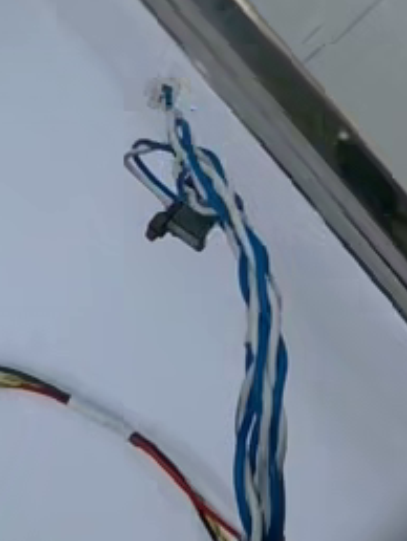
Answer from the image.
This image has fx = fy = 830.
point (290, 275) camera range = 26.6 cm
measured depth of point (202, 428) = 27.6 cm
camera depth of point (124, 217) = 27.3 cm
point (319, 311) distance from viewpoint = 26.6 cm
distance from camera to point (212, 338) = 27.3 cm
